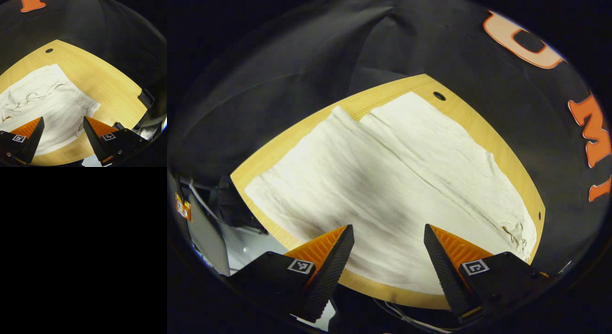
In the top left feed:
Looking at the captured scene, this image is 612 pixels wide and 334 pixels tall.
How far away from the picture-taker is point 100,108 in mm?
242

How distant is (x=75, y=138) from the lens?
0.164 meters

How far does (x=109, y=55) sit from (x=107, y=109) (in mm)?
714

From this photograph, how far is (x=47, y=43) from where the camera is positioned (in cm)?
51.3

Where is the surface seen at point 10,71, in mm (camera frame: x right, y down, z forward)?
(-484, -100, 355)

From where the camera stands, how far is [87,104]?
0.763 feet

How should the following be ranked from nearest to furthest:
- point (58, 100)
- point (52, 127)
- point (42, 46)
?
point (52, 127) < point (58, 100) < point (42, 46)

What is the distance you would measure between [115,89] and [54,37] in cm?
60.6

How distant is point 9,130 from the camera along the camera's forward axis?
0.470ft

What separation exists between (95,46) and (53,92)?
66.5 centimetres

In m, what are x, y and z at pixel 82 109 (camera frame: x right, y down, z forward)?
(0.001, 0.085, 0.222)

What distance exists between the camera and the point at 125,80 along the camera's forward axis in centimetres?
30.9

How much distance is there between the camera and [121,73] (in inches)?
13.10

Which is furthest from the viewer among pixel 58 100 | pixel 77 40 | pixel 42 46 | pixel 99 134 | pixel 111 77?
pixel 77 40

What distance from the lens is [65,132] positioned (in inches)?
6.95

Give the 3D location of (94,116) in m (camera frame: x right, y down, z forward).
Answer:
(0.039, 0.114, 0.226)

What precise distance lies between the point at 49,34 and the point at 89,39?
361 mm

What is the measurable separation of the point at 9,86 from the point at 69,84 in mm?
342

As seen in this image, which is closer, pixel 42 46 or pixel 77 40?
pixel 42 46

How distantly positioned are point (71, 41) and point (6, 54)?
0.560m

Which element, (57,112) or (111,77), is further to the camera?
(111,77)

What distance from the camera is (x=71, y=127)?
0.613ft

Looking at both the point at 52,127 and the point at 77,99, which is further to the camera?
the point at 77,99
